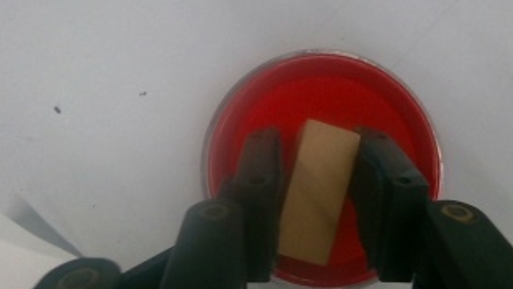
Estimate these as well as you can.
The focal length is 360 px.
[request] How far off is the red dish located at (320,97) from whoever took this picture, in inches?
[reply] 4.8 in.
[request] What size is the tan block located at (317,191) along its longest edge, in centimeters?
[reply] 3.6 cm.
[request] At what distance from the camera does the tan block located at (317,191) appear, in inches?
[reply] 3.6 in.
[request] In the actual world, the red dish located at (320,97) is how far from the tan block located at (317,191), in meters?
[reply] 0.040 m.
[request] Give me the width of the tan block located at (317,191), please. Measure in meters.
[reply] 0.015 m.
